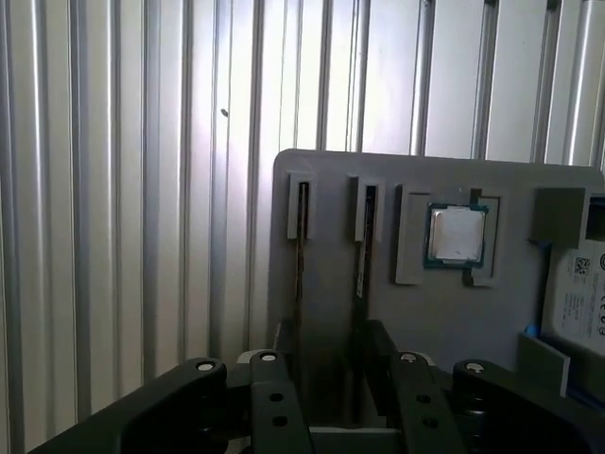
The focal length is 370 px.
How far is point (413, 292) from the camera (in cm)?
22.8
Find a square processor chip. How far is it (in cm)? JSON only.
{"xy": [455, 241], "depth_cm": 21.5}
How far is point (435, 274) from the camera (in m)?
0.228
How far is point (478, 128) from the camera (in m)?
0.229
